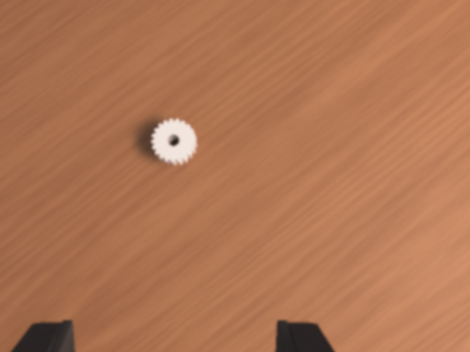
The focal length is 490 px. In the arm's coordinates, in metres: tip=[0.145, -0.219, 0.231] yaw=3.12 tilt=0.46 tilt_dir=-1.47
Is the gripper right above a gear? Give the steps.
Gear: pixel (172, 133)
Spot straight below the gripper: (205, 272)
Gap right in the picture ~ -0.020 m
Gap up in the picture ~ 0.084 m
Picture right, in the arm's axes = (cos(yaw), sin(yaw)) = (cos(3.12), sin(3.12)) = (-1.000, 0.022)
Picture up, in the arm's axes = (-sin(yaw), cos(yaw)) = (-0.022, -1.000)
Move = gap right * picture right + gap up * picture up = -0.020 * (-1.000, 0.022) + 0.084 * (-0.022, -1.000) = (0.018, -0.084) m
Target = tip + move = (0.145, -0.219) + (0.018, -0.084) = (0.163, -0.303) m
Length of the move = sqrt(0.018**2 + (-0.084)**2) = 0.086 m
Lined up (within 0.02 m)? 0.086 >= 0.02, so no
